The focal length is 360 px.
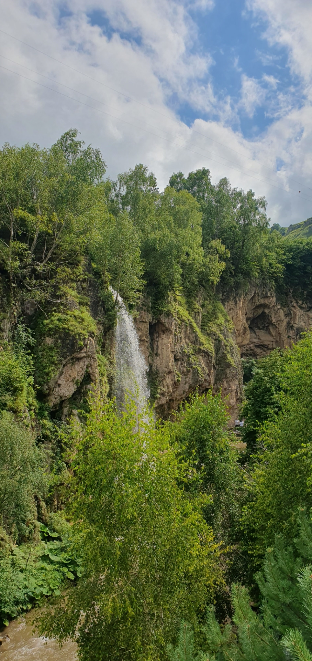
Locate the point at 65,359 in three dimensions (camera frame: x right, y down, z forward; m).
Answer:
(-5.58, 1.78, 22.11)

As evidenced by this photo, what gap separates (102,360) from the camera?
26.5 metres

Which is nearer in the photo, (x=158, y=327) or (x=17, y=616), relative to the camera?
(x=17, y=616)

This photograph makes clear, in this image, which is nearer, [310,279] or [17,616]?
[17,616]

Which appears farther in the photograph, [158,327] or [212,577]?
[158,327]

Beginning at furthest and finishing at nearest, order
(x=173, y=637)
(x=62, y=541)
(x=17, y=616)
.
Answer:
(x=62, y=541), (x=17, y=616), (x=173, y=637)

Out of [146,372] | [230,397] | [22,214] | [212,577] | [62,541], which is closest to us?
[212,577]

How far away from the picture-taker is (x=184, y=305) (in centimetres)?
4000

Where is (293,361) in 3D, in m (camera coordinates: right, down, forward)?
(5.57, 1.24, 14.57)

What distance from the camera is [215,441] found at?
14.9 m

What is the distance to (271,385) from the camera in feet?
77.5

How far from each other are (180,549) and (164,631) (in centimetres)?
169

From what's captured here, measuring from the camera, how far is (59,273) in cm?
2505

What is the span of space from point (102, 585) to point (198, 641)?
2591 mm

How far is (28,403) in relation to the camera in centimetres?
1953

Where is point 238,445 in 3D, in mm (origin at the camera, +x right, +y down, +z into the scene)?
(8359, 11578, 36281)

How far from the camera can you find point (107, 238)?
28.1 meters

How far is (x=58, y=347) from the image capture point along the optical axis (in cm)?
2216

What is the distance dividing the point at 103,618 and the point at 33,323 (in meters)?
17.3

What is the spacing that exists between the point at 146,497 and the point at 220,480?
18.5 ft

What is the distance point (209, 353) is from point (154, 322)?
27.2ft

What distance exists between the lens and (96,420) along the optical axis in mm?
11180

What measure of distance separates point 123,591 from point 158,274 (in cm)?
2971
